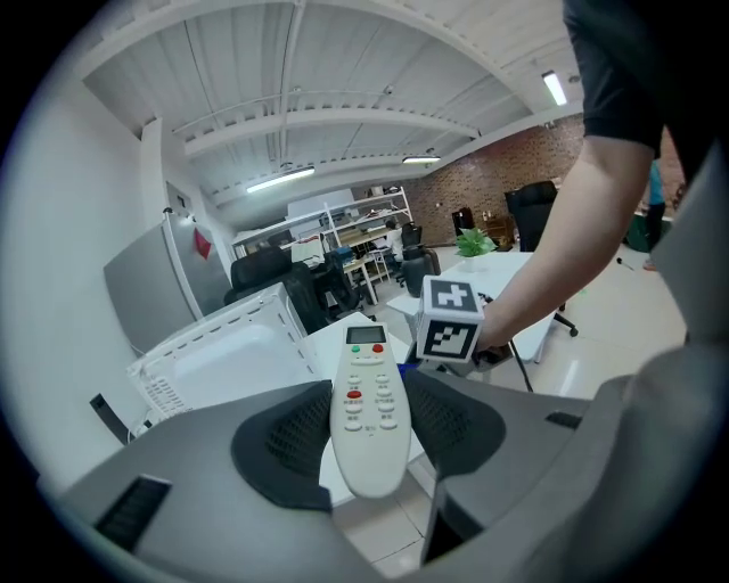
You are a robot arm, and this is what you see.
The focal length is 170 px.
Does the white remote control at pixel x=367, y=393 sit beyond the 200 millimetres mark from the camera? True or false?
False
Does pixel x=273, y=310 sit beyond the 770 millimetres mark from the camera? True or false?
False
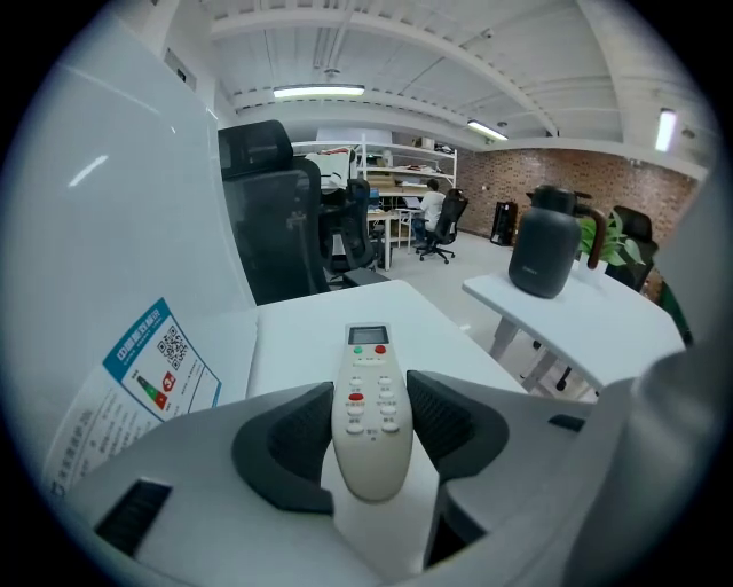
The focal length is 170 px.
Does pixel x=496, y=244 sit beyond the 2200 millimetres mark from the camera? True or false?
True
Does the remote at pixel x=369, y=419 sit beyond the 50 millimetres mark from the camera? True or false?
True
